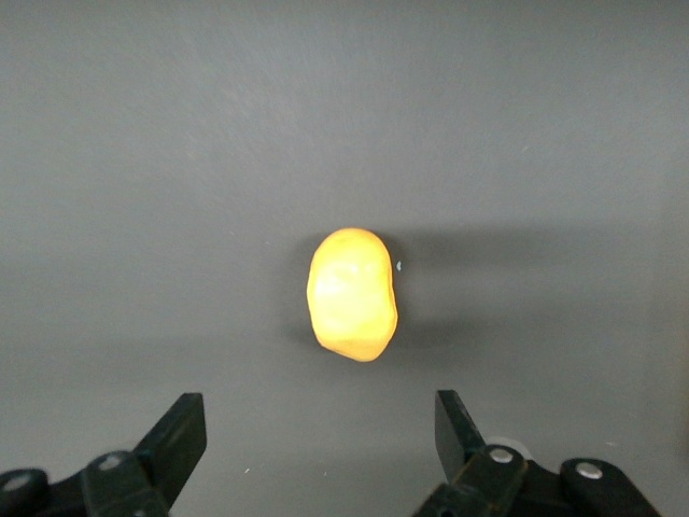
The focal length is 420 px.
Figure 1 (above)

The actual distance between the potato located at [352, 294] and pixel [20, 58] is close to 278 millimetres.
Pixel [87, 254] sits 313 millimetres from the camera.
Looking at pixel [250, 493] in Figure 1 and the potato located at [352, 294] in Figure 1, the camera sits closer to the potato located at [352, 294] in Figure 1.
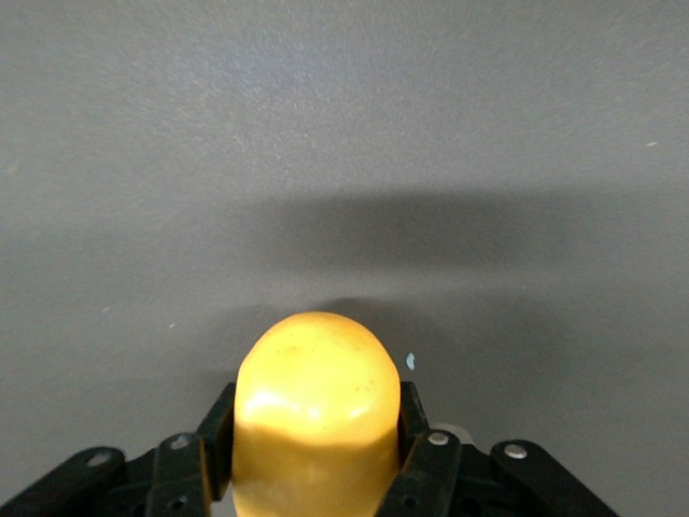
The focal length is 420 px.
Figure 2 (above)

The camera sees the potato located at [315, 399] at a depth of 119 millimetres.
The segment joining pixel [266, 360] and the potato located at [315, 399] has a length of 21 millimetres.
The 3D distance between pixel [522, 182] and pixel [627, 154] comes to 39 millimetres.
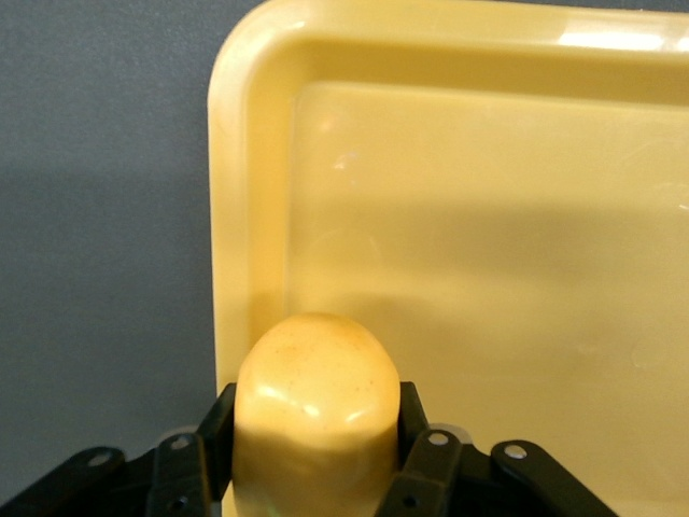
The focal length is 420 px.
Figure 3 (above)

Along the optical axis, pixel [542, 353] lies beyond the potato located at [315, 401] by 76 millimetres.
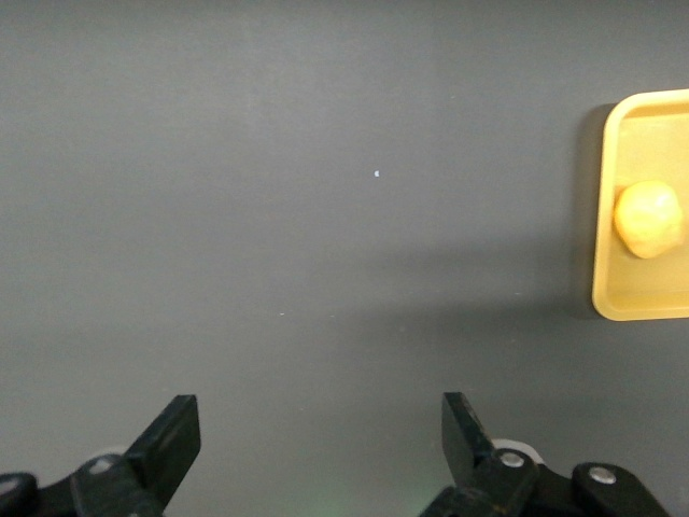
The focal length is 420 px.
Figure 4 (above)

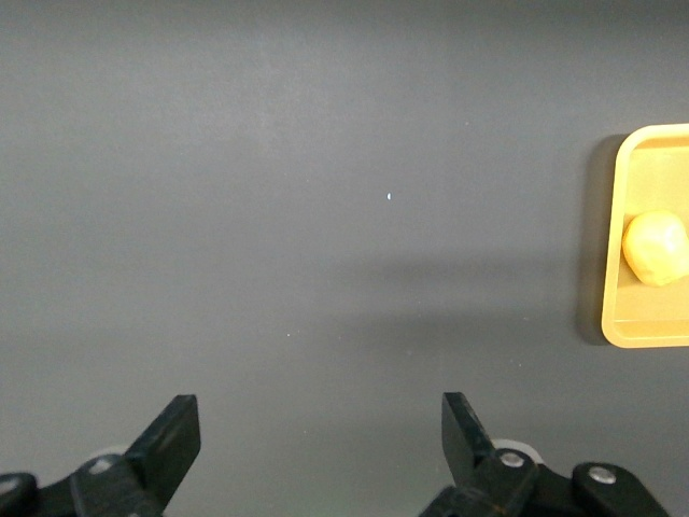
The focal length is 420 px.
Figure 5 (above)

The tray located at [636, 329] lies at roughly 522 millimetres from the camera.
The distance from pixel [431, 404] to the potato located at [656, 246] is 330 millimetres.
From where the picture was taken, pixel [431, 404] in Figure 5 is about 566 millimetres away.
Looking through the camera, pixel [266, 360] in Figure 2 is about 129 millimetres away.
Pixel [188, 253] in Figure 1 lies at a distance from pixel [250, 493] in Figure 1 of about 214 millimetres.
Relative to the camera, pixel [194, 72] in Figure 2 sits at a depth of 147 millimetres.
